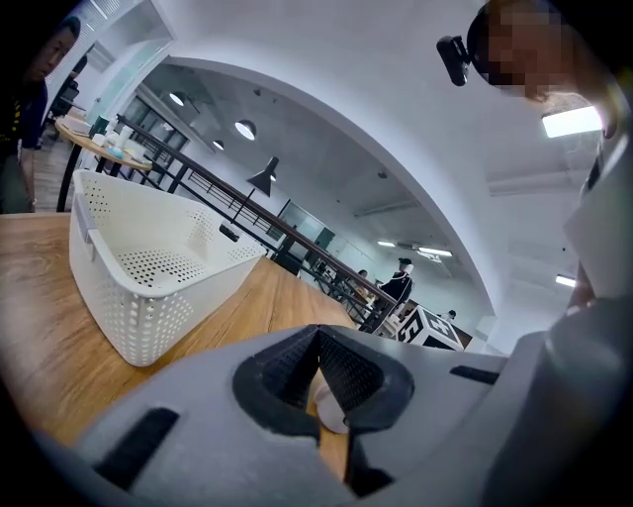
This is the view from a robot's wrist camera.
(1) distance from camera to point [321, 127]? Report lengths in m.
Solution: 2.67
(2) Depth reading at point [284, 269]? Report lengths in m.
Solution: 0.90
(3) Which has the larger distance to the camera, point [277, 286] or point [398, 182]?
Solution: point [398, 182]
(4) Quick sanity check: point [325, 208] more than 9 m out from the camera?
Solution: Nope
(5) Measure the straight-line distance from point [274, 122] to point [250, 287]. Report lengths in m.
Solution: 4.50
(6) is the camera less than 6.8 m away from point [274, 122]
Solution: Yep
